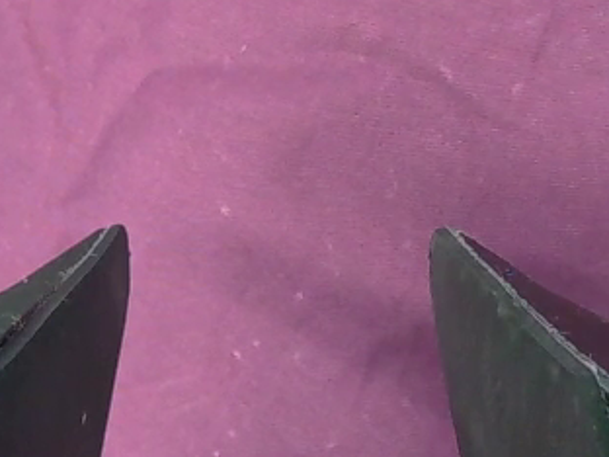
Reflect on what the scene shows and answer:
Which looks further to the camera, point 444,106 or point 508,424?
point 444,106

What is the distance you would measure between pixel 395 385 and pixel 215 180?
73 mm

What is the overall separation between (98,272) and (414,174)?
3.66 inches

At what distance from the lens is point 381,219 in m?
0.196

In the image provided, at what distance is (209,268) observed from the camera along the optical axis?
218 millimetres

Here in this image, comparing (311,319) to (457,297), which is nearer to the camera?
(457,297)

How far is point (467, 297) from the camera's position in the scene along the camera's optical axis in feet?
0.405

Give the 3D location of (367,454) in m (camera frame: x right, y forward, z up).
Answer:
(0.016, 0.203, -0.057)

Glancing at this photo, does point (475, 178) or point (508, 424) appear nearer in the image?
point (508, 424)

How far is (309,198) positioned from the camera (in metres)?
0.204

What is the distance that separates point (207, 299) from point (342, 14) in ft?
0.286

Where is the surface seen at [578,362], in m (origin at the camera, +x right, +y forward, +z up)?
(0.029, 0.085, -0.014)

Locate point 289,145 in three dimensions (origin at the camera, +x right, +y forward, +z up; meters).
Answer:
(-0.004, 0.205, 0.022)

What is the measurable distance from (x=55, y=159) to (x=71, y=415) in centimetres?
14.4

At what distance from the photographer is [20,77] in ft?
0.800

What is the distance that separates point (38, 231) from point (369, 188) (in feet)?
0.370

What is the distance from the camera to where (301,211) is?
8.08 inches

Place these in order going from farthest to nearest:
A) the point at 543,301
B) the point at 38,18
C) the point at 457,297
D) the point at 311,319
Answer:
1. the point at 38,18
2. the point at 311,319
3. the point at 457,297
4. the point at 543,301

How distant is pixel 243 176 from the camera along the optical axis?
21.2cm

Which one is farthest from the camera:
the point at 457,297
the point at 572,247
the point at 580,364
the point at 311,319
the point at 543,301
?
the point at 311,319

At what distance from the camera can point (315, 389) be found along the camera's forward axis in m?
0.207

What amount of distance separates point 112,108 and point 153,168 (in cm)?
2.4

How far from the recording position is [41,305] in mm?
103
